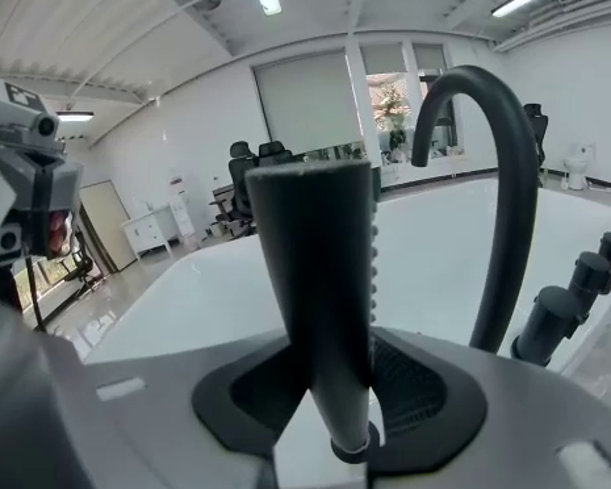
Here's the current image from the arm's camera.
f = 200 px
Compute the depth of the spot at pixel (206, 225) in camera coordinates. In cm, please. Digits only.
371.9
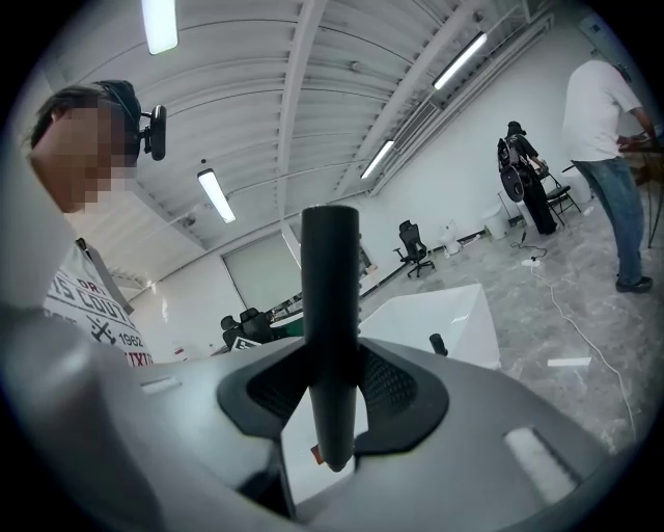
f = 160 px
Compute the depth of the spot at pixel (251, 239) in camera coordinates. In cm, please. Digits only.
345.1
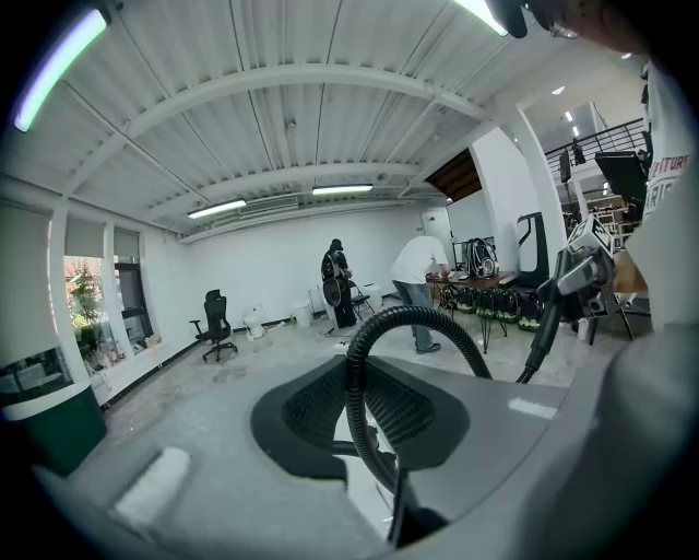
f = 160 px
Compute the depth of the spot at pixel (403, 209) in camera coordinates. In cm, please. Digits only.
451.8
